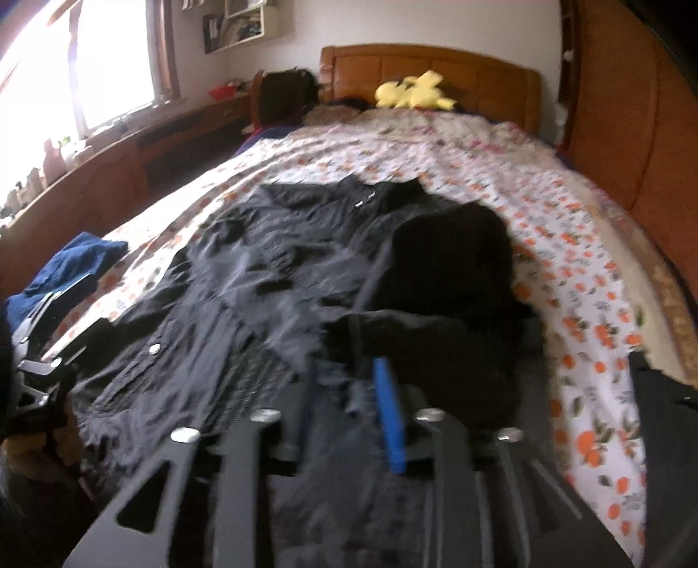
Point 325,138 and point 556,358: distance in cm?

Approximately 110.5 centimeters.

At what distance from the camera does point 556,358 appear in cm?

Roughly 24.3 centimeters from the viewpoint.

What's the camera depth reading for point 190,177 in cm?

About 121.6 centimeters from the camera.

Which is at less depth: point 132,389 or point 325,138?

Going with point 132,389.

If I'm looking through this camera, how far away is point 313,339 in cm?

Maybe 24.6 centimeters.

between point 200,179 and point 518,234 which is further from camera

My answer is point 200,179.

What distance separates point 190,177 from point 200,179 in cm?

Roughly 67.0 centimeters in a straight line.

